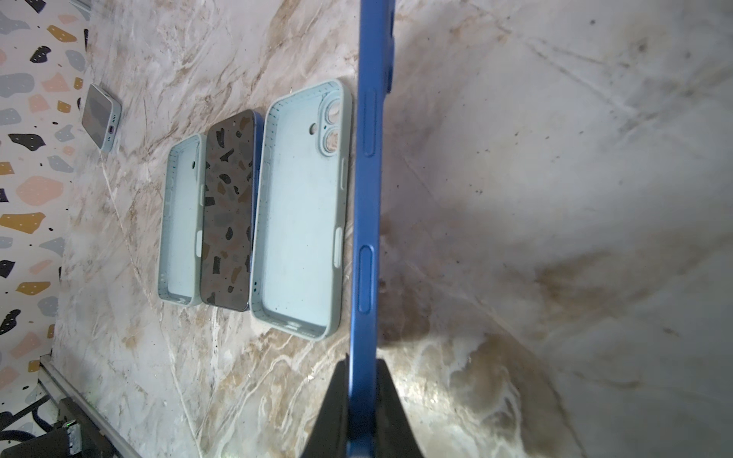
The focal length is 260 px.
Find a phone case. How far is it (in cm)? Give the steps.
Position in the image: (304, 167)
Endpoints: (293, 333), (307, 88)
Size in the image = √((307 − 293)² + (333 − 88)²) = 245 px
True size ≈ 15.5 cm
Depth = focal length × true size / size in the image = 260 × 15.5 / 245 = 16.4 cm
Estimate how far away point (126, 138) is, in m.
0.371
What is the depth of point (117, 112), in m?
0.391
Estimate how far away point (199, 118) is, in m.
0.264
